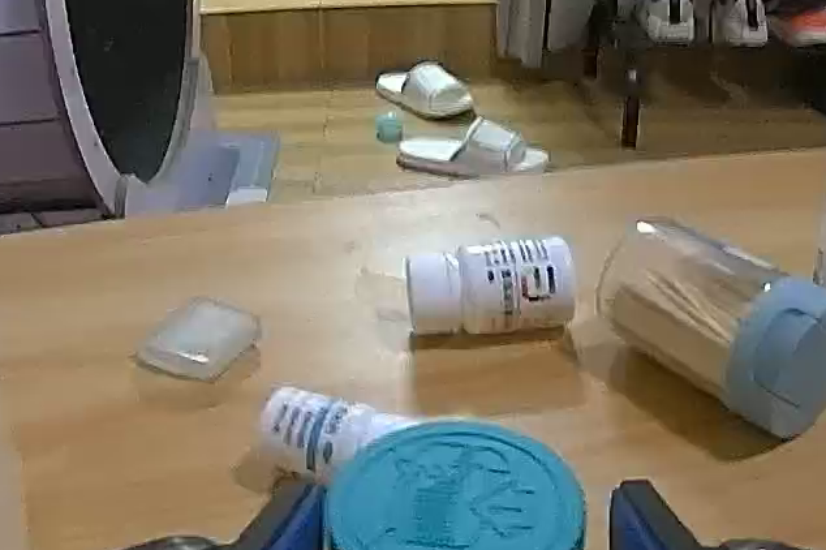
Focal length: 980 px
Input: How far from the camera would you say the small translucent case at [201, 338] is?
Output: about 34.3 centimeters
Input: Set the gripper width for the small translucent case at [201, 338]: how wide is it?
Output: about 3.5 centimeters
